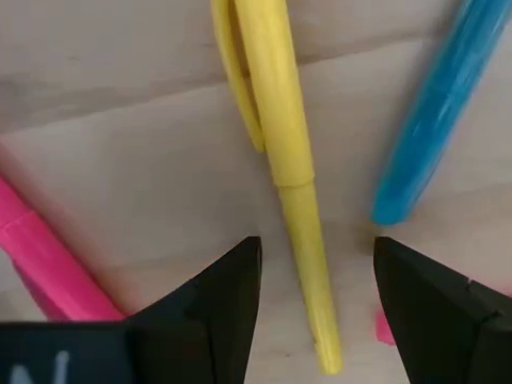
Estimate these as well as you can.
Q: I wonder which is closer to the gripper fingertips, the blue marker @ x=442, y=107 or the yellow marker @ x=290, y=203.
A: The yellow marker
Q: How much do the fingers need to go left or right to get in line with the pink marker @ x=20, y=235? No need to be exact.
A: Left: 88 mm
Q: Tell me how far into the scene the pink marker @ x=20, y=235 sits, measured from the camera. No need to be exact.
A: Roughly 99 mm
